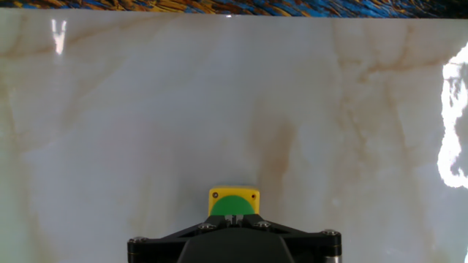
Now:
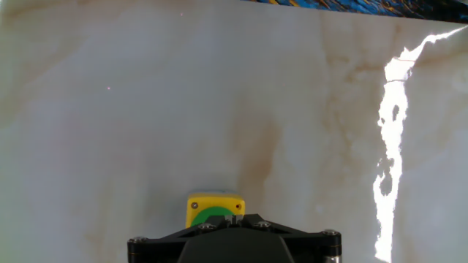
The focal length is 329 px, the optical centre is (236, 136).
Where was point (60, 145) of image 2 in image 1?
[108, 145]
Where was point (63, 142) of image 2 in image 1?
[111, 142]
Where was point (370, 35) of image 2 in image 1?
[381, 37]
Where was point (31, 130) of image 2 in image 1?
[86, 133]
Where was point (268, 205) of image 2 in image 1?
[286, 198]
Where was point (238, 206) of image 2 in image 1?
[253, 196]
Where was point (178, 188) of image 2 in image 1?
[205, 182]
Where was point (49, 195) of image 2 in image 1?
[100, 187]
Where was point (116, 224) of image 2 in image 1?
[153, 212]
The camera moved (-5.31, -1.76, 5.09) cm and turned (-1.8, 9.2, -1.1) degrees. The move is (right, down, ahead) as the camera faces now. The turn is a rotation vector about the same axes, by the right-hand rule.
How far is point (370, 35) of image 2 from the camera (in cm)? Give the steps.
Match in image 1: (381, 37)
Lens distortion: small
Without the rotation = (381, 37) rotated by (1.8, -9.2, 1.1) degrees = (324, 34)
Disparity in x = 324 − 370 = -46 px
Pixels from centre = 324 − 236 = 88 px
Depth = (focal length × move right − pixels from centre × move ahead) ÷ disparity = (329 × (-5.31) − 88 × 5.09) ÷ (-46) = (-1746.99 − 447.92) ÷ (-46) = -2194.91 ÷ (-46) = 47.7 cm
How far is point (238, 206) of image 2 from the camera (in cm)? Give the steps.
Match in image 1: (253, 196)
Lens distortion: small
Without the rotation = (253, 196) rotated by (1.8, -9.2, 1.1) degrees = (199, 185)
Disparity in x = 199 − 238 = -39 px
Pixels from centre = 199 − 236 = -37 px
Depth = (focal length × move right − pixels from centre × move ahead) ÷ disparity = (329 × (-5.31) − (-37) × 5.09) ÷ (-39) = (-1746.99 − (-188.33)) ÷ (-39) = -1558.66 ÷ (-39) = 40.0 cm
